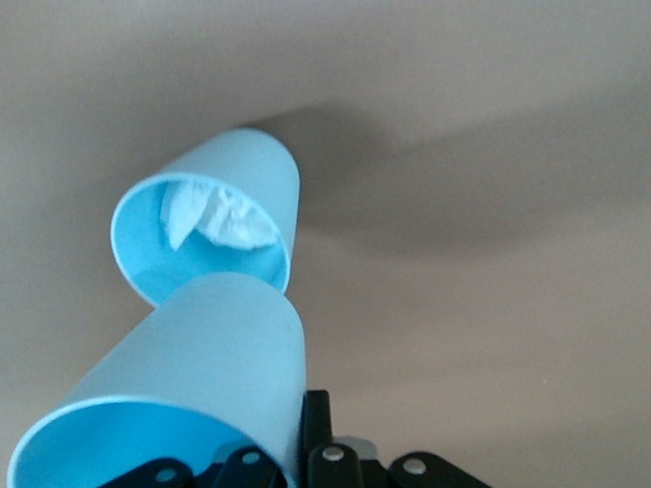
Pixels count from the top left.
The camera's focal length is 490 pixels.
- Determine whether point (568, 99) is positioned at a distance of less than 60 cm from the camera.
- yes
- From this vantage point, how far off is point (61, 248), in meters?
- Somewhere near 0.314 m.
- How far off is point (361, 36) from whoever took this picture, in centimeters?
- It's about 23.2 cm away.
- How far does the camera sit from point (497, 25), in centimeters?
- Point (497, 25) sits about 22.1 cm away.
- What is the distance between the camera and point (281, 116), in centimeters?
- 25.7 cm, roughly.
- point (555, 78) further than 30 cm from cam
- no
